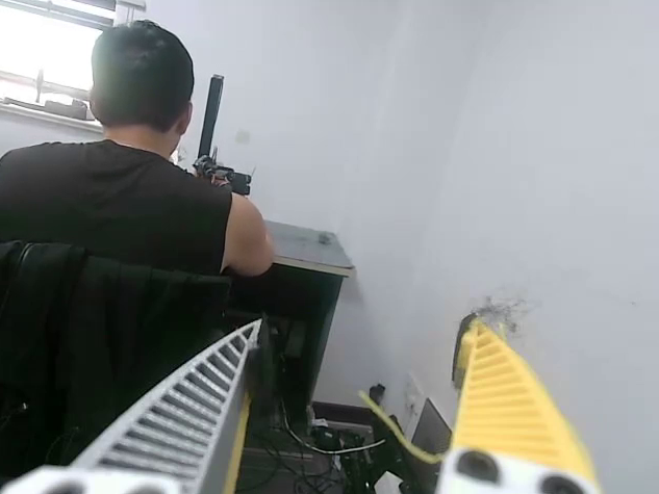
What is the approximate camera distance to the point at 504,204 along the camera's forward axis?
1.312 m

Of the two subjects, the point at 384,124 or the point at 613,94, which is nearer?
the point at 613,94

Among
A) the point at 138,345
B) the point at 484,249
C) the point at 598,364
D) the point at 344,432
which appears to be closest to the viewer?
the point at 138,345

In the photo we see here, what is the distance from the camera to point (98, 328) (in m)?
0.495

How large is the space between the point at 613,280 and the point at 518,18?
32.34 inches

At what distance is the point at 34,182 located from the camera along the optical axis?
0.618 m

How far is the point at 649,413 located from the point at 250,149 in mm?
1306

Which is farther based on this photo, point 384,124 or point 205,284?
point 384,124

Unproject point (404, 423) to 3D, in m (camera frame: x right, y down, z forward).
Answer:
(0.281, 0.666, 1.804)

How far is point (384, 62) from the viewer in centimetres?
158.5

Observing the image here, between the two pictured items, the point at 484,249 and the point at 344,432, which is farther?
the point at 344,432

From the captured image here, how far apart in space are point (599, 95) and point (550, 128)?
0.499 feet

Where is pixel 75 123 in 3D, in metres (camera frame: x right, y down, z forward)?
(-0.785, -0.383, 1.439)

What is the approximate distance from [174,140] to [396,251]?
1.162 m

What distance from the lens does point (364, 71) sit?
158.8 cm

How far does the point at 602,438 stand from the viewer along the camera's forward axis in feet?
2.978

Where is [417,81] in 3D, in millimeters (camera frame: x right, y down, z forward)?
(298, -558, 1602)

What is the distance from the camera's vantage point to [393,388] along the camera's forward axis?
6.298ft

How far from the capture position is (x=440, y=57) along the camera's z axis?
1.581m

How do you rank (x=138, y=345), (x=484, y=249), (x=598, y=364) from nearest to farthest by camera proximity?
(x=138, y=345)
(x=598, y=364)
(x=484, y=249)

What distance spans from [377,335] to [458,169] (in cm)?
75.0

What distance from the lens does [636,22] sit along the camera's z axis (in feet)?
3.077

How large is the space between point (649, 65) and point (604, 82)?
11.0 centimetres
